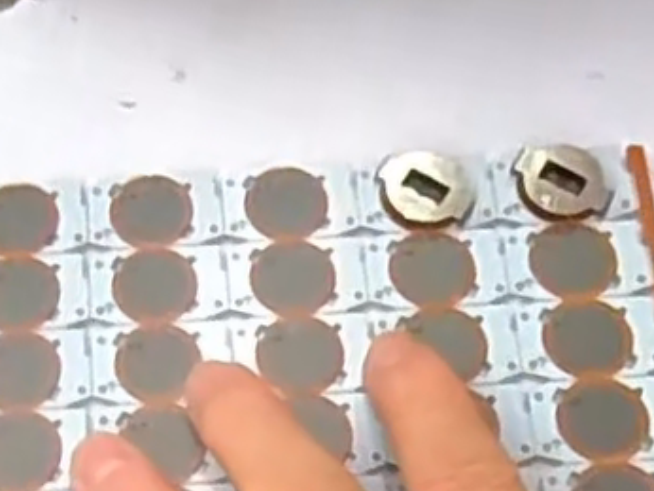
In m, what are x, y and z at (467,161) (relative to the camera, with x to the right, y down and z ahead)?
(0.031, -0.019, 0.286)

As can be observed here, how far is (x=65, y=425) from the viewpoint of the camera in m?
0.250

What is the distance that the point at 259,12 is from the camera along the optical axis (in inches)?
11.95

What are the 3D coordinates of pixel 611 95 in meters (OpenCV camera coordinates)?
(0.065, -0.034, 0.302)

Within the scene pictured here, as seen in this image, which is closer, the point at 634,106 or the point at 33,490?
the point at 33,490

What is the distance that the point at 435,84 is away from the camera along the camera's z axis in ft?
0.983

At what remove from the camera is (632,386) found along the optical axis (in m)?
0.264

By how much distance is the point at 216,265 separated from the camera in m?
0.270

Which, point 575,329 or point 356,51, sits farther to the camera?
point 356,51

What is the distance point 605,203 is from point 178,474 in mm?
112

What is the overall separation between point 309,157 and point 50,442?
88 millimetres

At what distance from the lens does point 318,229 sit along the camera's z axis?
0.276 metres

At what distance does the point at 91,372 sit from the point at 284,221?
5.5 centimetres

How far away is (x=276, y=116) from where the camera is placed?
0.948ft

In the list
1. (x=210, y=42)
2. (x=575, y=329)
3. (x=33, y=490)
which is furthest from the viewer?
(x=210, y=42)

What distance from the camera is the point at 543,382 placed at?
0.864 feet

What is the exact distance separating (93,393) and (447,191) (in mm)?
90

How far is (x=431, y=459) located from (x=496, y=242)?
6.3 centimetres

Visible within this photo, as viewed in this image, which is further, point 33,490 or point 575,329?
point 575,329

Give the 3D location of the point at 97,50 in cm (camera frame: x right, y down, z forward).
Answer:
(-5.6, -4.8, 29.7)

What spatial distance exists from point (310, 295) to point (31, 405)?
65 millimetres

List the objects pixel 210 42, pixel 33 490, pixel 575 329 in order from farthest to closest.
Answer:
1. pixel 210 42
2. pixel 575 329
3. pixel 33 490

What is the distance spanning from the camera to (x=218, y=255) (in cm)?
27.1
